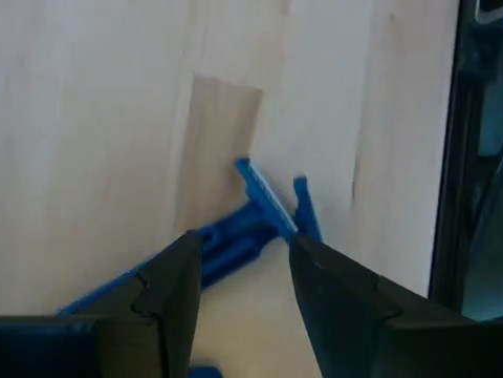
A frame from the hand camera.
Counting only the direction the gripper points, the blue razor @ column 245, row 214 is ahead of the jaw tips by 4 centimeters.
